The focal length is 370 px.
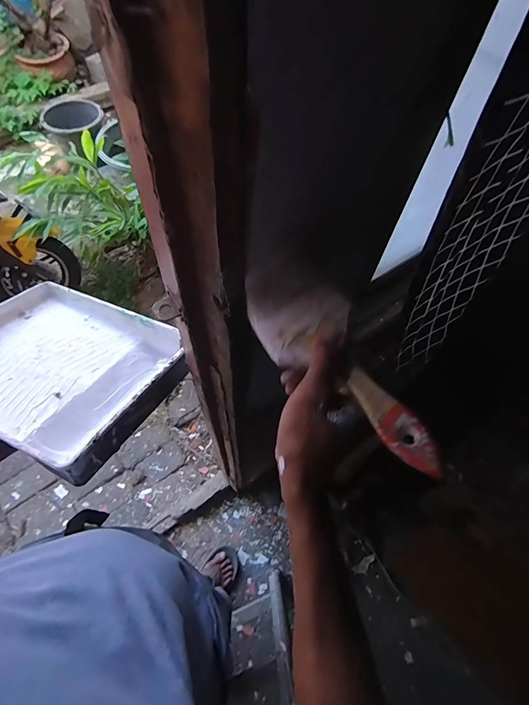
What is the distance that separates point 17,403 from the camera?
0.544 m

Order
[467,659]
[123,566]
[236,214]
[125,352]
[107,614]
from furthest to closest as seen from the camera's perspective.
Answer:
[467,659] > [125,352] > [123,566] > [107,614] > [236,214]

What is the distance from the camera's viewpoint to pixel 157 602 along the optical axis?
341 millimetres

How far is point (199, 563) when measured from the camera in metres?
1.237

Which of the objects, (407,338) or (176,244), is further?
(407,338)

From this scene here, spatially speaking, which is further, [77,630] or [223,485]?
[223,485]

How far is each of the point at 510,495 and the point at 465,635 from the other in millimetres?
394

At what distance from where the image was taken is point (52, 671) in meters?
0.232

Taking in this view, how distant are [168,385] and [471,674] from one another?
3.540ft

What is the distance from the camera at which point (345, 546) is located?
1.232m

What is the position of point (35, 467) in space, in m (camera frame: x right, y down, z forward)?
(-0.898, 0.451, 1.440)

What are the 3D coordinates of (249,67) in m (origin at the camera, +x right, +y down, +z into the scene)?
(-0.007, -0.134, 0.172)

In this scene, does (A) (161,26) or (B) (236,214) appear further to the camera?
(B) (236,214)

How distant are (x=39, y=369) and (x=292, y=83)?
57.5 centimetres

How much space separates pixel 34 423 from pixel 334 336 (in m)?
0.471

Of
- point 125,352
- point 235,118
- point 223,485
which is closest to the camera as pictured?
point 235,118

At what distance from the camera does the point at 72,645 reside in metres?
0.262

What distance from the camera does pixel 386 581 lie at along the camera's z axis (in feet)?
4.013

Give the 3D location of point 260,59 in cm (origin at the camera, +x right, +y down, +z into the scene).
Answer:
(-0.2, -13.8, 17.4)

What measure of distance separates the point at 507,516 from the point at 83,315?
1.174 m

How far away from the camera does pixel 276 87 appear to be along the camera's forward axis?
0.190m

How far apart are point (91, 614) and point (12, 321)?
0.554m

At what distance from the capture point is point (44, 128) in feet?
7.453
